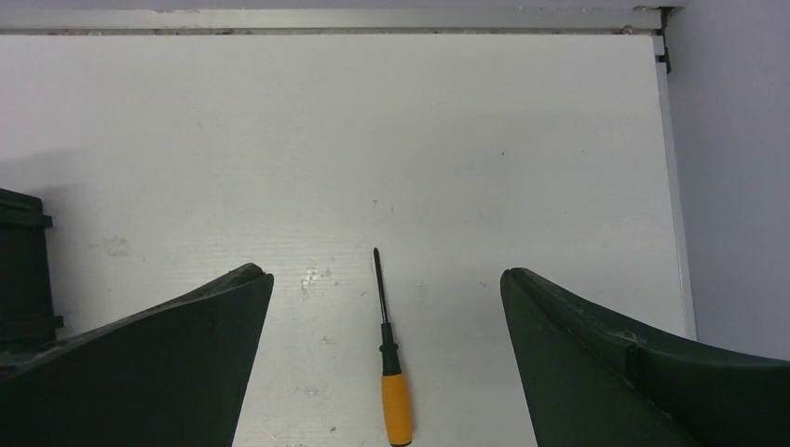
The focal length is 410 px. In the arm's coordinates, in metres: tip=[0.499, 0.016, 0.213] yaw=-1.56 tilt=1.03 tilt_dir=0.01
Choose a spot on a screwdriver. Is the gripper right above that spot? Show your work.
Screwdriver: at (396, 400)
Where the gripper would land: (386, 280)
Offset right in the picture ≈ 0.008 m
Offset up in the picture ≈ -0.096 m
Picture right, in the arm's axes = (cos(yaw), sin(yaw)) = (cos(-1.56), sin(-1.56)) = (0.011, -1.000)
Picture up, in the arm's axes = (-sin(yaw), cos(yaw)) = (1.000, 0.011)
Move = offset right × picture right + offset up × picture up = 0.008 × (0.011, -1.000) + (-0.096) × (1.000, 0.011) = (-0.096, -0.009) m
Target = tip + move = (0.499, 0.016) + (-0.096, -0.009) = (0.403, 0.007) m
Distance to move = √((-0.096)² + (-0.009)²) = 0.096 m
Lined up (within 0.02 m)? 0.096 ≥ 0.02, so no
